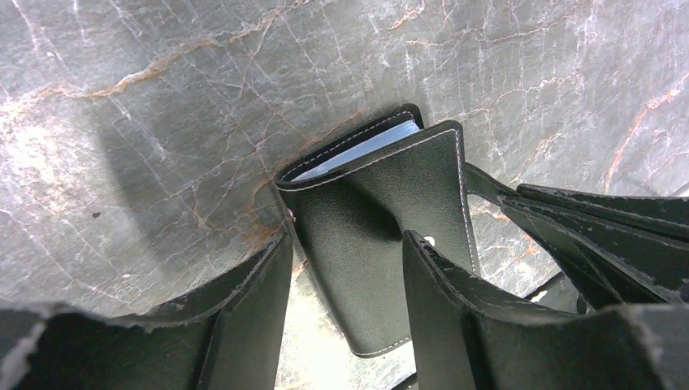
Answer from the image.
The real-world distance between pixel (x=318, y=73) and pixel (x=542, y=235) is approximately 11.4 cm.
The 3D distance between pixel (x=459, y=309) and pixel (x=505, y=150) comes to 16.5 cm.
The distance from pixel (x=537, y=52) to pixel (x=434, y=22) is 8.1 cm.
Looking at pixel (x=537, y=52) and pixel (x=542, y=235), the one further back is pixel (x=537, y=52).
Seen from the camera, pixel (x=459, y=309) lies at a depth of 7.2 cm.
